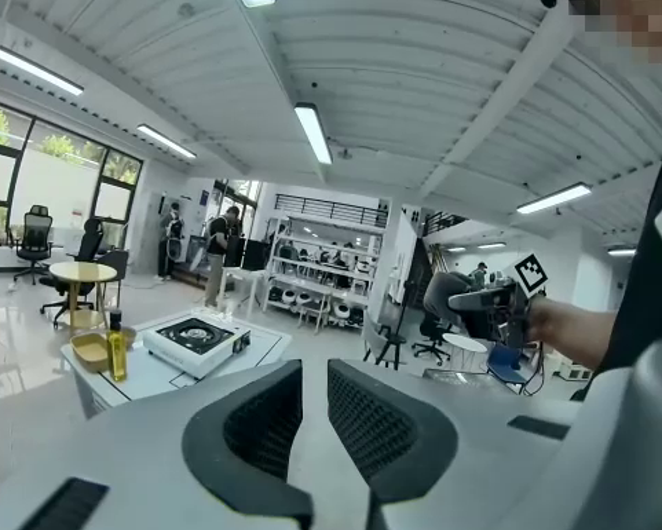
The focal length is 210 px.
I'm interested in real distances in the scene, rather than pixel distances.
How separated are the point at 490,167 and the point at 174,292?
19.113 ft

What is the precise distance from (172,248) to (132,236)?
1.021 metres

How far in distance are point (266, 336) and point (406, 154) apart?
285.9cm

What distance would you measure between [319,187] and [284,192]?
1.633 meters

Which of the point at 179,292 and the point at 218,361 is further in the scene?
the point at 179,292

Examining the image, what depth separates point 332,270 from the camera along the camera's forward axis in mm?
4273

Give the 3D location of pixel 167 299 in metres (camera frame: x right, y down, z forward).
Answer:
(-2.825, 0.615, 2.971)

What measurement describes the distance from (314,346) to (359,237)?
8.238 ft

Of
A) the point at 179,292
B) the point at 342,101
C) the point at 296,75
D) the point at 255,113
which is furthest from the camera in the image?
the point at 179,292

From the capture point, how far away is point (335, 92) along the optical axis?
1890 millimetres

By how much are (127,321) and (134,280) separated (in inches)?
75.77

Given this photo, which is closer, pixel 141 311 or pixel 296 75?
pixel 296 75

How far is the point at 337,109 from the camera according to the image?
217.7 cm

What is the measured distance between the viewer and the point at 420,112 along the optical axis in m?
1.931

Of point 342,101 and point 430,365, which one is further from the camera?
point 430,365

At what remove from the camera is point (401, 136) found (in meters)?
2.516

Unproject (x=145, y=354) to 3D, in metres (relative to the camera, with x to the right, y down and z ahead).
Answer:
(-0.667, 0.333, 0.556)

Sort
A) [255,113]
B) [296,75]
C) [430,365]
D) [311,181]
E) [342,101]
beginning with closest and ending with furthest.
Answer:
[296,75] < [342,101] < [255,113] < [430,365] < [311,181]

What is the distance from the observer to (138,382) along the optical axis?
1.394ft

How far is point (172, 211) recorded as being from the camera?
4.113 metres

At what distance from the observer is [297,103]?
5.685 feet

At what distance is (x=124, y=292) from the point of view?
8.355 ft

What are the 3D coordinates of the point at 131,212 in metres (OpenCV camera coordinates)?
(-4.711, -1.243, 3.607)
